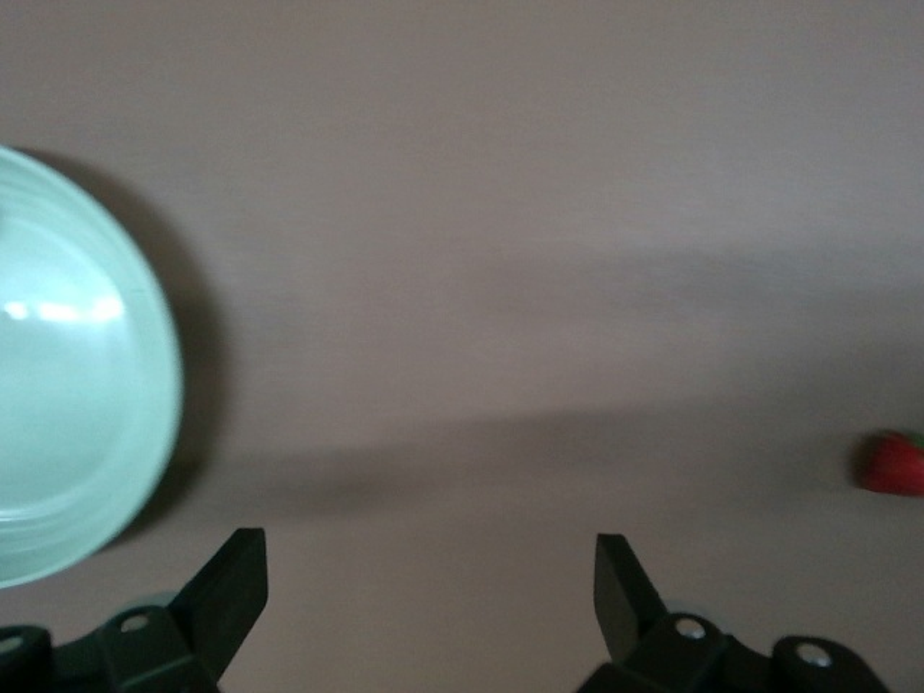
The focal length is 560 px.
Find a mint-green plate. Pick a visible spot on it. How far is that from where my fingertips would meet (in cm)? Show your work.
Where the fingertips would meet: pixel (431, 564), depth ≈ 16.4 cm
Mint-green plate: pixel (91, 374), depth ≈ 25.9 cm
Forward = object depth - fingertip depth = 25.9 - 16.4 = 9.5 cm
Right of the fingertips ≈ -16.5 cm
Down from the fingertips ≈ -5.2 cm
Total distance = √(forward² + right² + down²) = √(9.5² + (-16.5)² + (-5.2)²) = 19.7 cm
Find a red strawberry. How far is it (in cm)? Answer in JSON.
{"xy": [892, 469], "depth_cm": 27.3}
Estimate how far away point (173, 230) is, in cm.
25.9
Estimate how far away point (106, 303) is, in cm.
25.3
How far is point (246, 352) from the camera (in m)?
0.267
